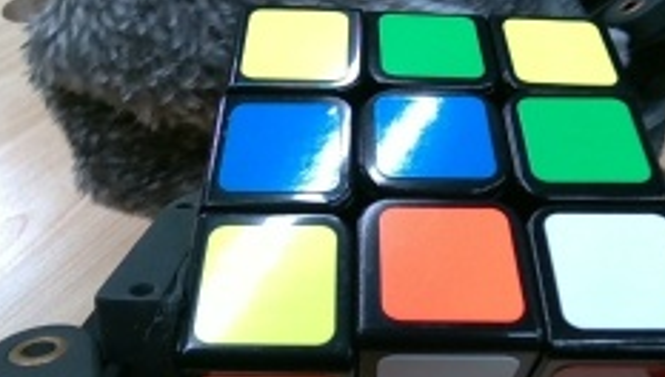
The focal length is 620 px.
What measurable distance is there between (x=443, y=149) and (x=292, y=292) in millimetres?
26

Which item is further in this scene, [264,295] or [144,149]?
[144,149]

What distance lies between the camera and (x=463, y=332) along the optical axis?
0.193ft

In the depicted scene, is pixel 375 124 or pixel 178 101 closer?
pixel 375 124

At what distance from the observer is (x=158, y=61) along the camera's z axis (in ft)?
0.389

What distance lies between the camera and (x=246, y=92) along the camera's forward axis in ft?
0.267

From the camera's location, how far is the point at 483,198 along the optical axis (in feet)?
0.233

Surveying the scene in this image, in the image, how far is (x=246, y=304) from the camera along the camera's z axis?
0.062 m

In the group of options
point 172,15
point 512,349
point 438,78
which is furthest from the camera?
point 172,15

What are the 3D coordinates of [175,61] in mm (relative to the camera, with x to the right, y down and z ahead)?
(-29, -24, 118)

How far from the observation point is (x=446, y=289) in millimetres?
62

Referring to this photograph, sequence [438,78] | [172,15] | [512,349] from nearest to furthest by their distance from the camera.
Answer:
[512,349]
[438,78]
[172,15]

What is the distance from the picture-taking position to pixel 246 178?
0.238ft

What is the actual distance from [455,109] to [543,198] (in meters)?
0.016

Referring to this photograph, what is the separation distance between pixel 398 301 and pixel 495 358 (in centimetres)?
1.1

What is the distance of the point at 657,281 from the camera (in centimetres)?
6.2

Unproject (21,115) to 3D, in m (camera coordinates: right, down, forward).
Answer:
(-0.158, -0.037, 0.321)

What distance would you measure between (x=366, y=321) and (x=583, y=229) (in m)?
0.026

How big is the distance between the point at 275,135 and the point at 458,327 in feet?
0.108

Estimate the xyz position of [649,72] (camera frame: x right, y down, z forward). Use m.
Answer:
(0.063, -0.023, 0.122)

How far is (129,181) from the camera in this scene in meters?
0.140

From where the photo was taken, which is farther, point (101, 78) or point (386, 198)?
point (101, 78)

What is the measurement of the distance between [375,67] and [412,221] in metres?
0.025
